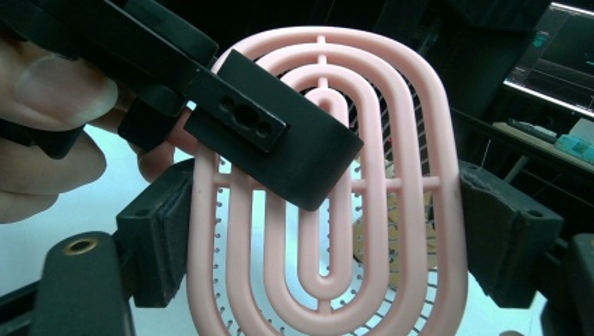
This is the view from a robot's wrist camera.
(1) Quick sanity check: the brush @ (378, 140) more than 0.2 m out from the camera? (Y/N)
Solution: N
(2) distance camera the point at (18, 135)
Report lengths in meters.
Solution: From the look of it, the point at (18, 135) is 0.098 m from the camera.
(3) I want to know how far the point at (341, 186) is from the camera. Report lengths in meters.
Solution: The distance between the lens and the point at (341, 186) is 0.077 m.
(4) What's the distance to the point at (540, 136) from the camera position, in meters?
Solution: The image puts the point at (540, 136) at a depth of 1.196 m.
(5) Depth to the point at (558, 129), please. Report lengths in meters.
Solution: Measured from the camera, the point at (558, 129) is 1.322 m away.
